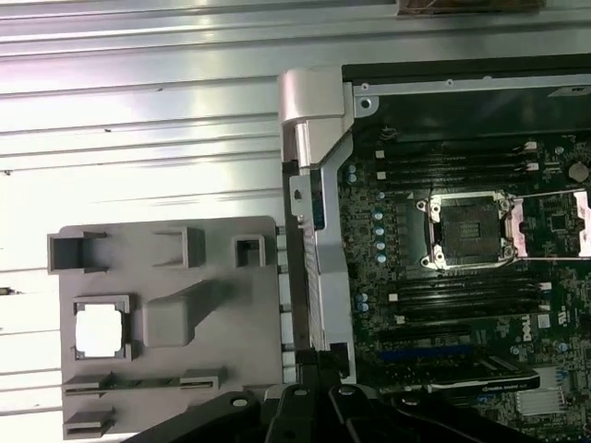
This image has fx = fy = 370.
Along the camera's viewing axis, the spot at pixel x=27, y=89 is 14.7 in out.
The real-world distance between the spot at pixel x=410, y=210 and the spot at pixel x=76, y=339 is approximately 13.6 in.
From the viewpoint of this photo, the spot at pixel x=156, y=206 is 14.7 in away.
From the lens, the spot at pixel x=206, y=225 is about 14.5 in away.
